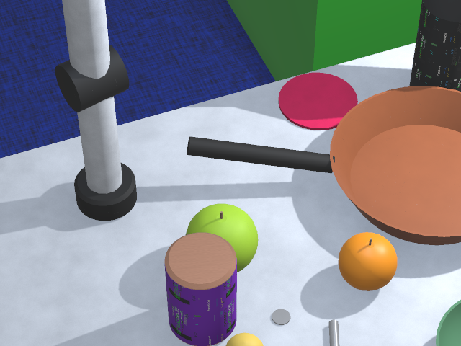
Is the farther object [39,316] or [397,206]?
[397,206]

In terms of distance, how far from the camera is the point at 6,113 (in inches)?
109.98

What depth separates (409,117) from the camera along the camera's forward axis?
4.916 feet

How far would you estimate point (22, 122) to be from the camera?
2.77m

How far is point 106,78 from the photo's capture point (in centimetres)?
125.8

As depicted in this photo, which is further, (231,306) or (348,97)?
(348,97)

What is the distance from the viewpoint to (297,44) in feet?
8.64

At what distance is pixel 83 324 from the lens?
130.7 centimetres

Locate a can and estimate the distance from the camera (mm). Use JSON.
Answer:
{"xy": [202, 288], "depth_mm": 1207}

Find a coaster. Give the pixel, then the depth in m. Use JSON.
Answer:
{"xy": [316, 100], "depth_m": 1.531}

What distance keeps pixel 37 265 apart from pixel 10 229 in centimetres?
6.4

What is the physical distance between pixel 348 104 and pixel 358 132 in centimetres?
6.7

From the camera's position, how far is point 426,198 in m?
1.42

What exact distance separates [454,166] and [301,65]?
122.1cm

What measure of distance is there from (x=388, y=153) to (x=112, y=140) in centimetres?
35.2

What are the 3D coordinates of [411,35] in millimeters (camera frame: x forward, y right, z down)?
(2627, 396, -300)

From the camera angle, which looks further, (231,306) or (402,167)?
(402,167)

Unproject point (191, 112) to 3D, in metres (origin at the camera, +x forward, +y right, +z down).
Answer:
(1.524, -0.050, -0.077)

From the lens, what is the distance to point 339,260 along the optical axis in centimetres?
131.9
